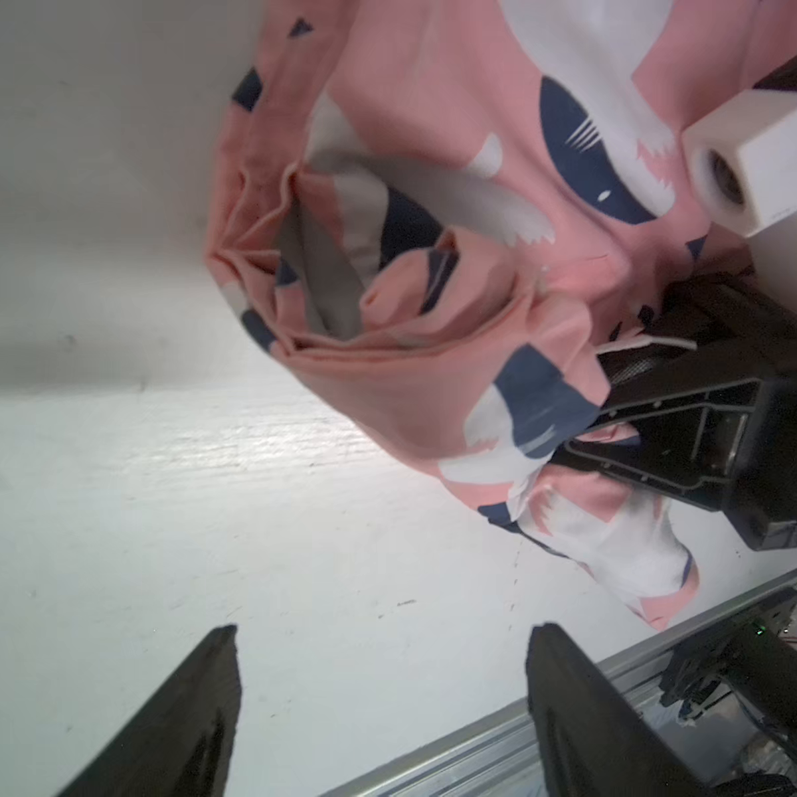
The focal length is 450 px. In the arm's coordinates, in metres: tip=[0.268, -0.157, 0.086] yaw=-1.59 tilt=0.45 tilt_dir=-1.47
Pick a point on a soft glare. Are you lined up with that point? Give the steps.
Soft glare: at (242, 442)
Going straight down, the gripper lands at: (298, 460)
Gap right in the image ≈ -0.017 m
Gap up in the image ≈ 0.012 m
Image right, in the arm's axes = (cos(yaw), sin(yaw)) = (cos(-1.59), sin(-1.59)) = (-0.019, -1.000)
Image up, in the arm's axes = (-sin(yaw), cos(yaw)) = (1.000, -0.019)
Move = gap right × image right + gap up × image up = -0.017 × (-0.019, -1.000) + 0.012 × (1.000, -0.019) = (0.012, 0.017) m
Goal = tip + move = (0.268, -0.157) + (0.012, 0.017) = (0.280, -0.140) m
Length of the move = √(0.012² + 0.017²) = 0.021 m
Lined up (within 0.02 m)? 0.021 ≥ 0.02, so no
